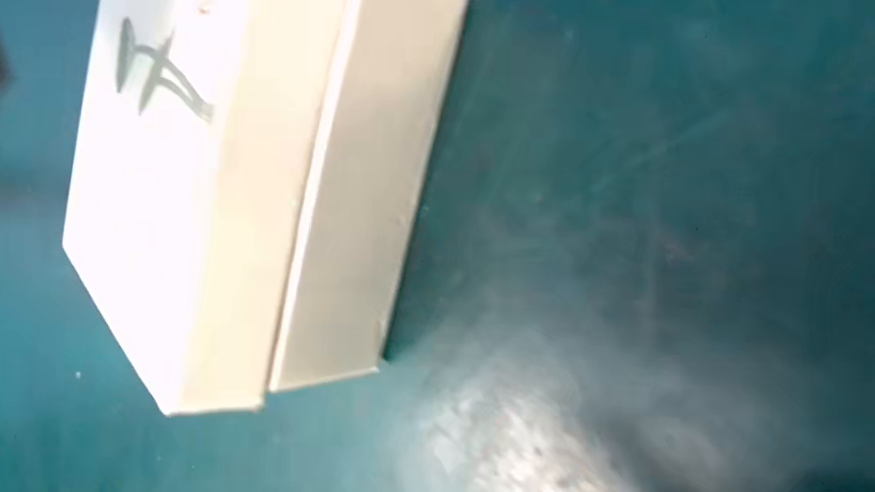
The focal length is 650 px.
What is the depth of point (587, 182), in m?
0.12
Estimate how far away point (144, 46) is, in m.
0.14
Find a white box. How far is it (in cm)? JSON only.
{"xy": [270, 58], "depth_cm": 11.4}
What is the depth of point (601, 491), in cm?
12.2
